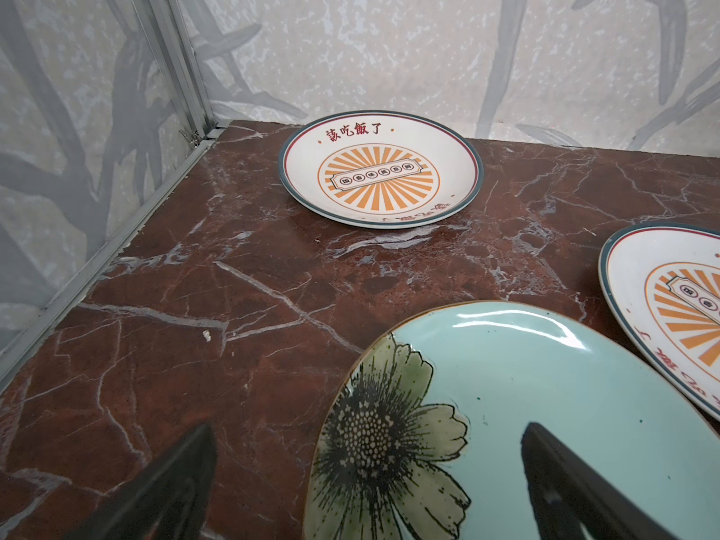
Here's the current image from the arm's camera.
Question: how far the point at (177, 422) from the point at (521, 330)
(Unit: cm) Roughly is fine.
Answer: 20 cm

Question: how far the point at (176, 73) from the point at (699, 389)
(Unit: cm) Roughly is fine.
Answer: 55 cm

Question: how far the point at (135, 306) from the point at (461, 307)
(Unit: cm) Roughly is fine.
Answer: 22 cm

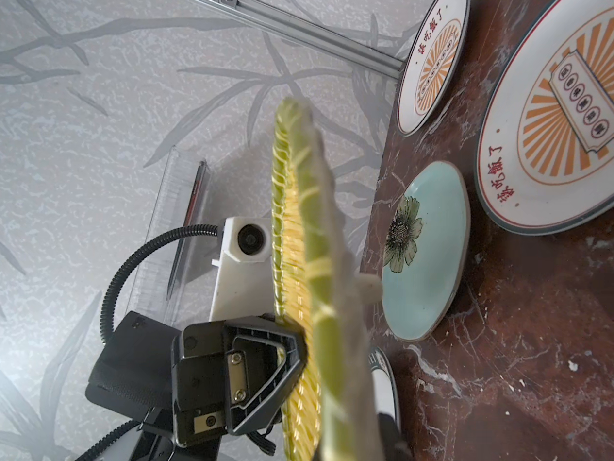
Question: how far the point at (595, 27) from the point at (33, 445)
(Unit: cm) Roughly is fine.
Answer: 98 cm

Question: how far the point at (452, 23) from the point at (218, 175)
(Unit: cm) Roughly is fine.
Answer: 49 cm

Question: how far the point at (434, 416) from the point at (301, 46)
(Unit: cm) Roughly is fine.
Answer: 70 cm

